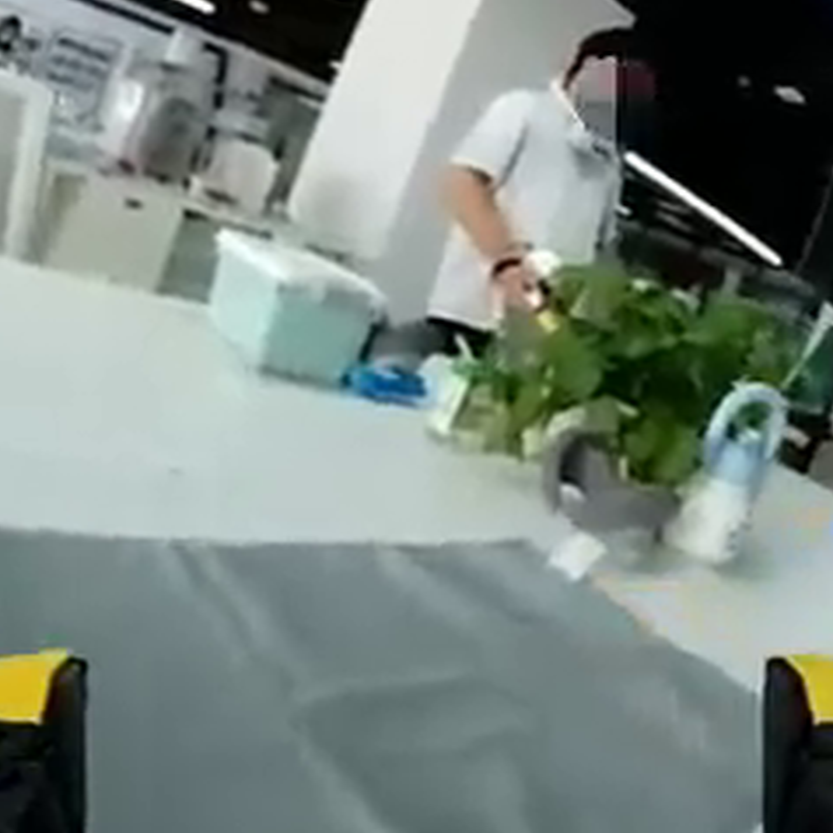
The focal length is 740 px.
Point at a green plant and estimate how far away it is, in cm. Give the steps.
Position in the image: (638, 355)
Edges: (613, 448), (651, 281)
Size in the image = √((651 - 613)² + (448 - 281)²) = 171 px
Real size ≈ 19.6 cm
Depth = focal length · real size / size in the image = 740 · 19.6 / 171 = 84.8 cm
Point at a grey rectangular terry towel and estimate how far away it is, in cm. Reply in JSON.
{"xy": [404, 782], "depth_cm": 29.2}
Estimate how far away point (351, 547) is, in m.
0.522
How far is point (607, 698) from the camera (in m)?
0.429
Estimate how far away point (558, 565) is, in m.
0.632
